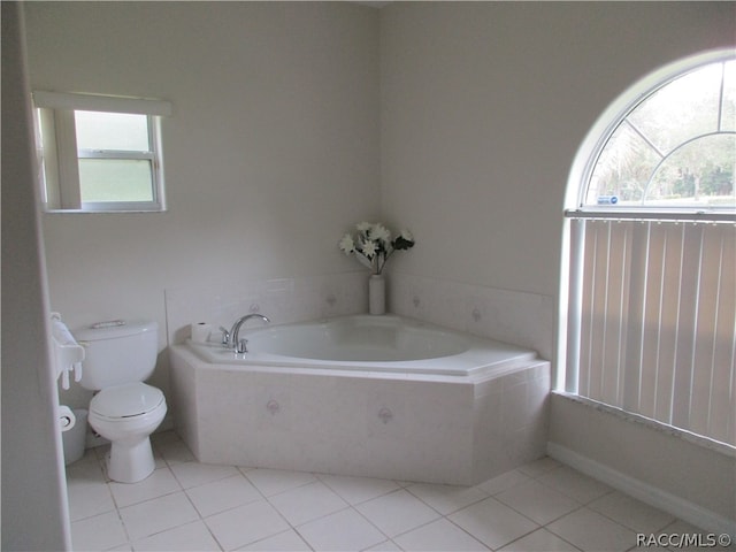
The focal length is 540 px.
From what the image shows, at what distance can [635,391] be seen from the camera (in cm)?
252

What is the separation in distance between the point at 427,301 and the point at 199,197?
162 cm

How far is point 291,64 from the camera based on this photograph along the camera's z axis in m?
3.50

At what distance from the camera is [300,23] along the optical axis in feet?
11.5

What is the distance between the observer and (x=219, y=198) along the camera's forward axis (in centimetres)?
332

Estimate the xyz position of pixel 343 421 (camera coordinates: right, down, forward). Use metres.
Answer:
(-0.12, 0.73, 2.71)

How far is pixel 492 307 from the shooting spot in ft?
10.4

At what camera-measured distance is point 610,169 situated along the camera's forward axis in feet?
8.64

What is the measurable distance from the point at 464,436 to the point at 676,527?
3.11 feet

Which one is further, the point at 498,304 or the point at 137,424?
the point at 498,304

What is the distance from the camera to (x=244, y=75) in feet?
10.9

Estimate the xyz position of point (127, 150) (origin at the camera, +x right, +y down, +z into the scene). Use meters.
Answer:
(-1.39, -0.72, 3.09)

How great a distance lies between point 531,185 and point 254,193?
170 centimetres

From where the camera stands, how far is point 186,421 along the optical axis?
3.03 metres

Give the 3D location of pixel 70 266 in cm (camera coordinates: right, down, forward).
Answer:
(-161, -5, 292)

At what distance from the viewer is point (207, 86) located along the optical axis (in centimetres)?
321

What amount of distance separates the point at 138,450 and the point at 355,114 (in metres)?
2.53

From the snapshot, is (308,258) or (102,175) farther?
(308,258)

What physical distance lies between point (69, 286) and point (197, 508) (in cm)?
140

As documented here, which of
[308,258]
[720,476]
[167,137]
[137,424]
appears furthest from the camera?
[308,258]

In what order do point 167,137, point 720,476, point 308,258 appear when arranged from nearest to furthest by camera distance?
point 720,476 < point 167,137 < point 308,258

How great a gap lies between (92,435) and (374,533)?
1.82 meters
